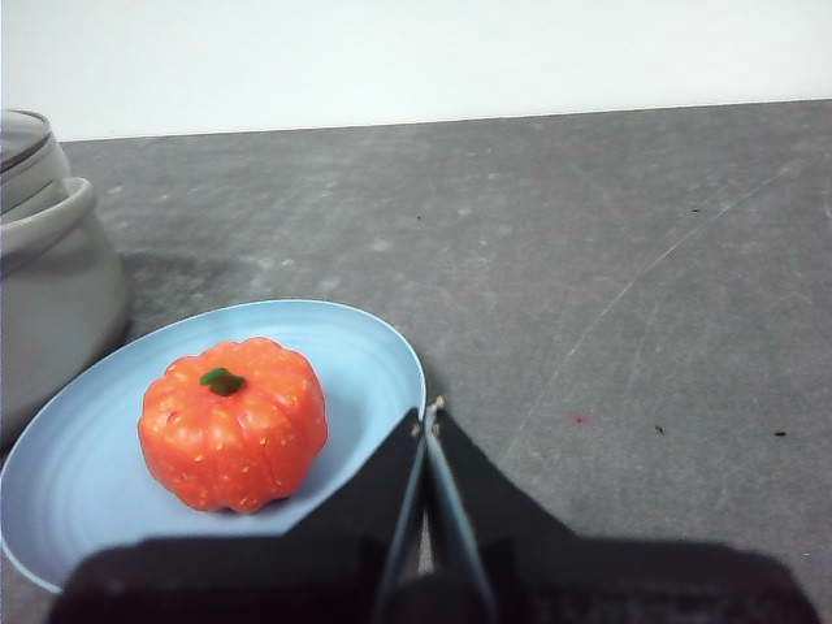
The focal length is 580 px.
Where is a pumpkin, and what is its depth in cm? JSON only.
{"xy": [234, 424], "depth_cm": 24.0}
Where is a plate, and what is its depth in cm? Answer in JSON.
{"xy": [79, 475], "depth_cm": 29.1}
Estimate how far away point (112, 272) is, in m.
0.358
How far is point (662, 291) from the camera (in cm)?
37.5
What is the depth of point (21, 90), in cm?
83.8
